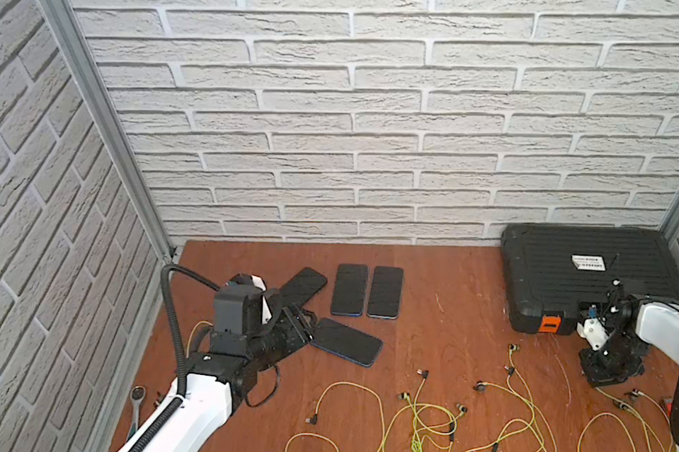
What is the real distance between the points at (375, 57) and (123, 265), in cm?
66.7
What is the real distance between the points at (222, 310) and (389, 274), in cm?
58.4
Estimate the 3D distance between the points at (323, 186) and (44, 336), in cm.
60.4
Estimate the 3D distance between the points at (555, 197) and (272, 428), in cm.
78.5
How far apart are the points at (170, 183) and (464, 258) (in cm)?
68.2
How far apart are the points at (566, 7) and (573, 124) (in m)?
0.232
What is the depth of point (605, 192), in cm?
115.0
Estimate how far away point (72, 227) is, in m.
0.903
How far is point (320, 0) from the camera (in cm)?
83.6
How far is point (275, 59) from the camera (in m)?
0.917
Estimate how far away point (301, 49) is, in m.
0.904
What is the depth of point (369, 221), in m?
1.210
